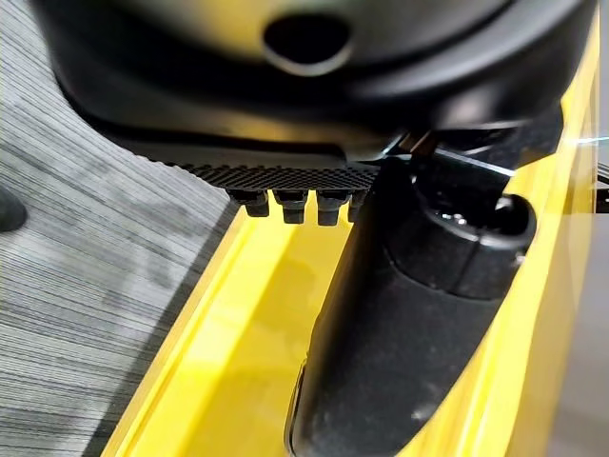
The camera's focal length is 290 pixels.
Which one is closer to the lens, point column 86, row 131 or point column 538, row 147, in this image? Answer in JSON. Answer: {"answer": "point column 538, row 147"}
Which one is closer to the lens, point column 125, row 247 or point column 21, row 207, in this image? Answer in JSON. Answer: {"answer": "point column 21, row 207"}
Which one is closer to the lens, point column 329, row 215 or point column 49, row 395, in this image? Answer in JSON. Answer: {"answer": "point column 329, row 215"}
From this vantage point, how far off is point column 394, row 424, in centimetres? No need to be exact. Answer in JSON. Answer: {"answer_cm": 7}
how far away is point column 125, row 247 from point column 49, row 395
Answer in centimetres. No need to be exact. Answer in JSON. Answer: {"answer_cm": 27}
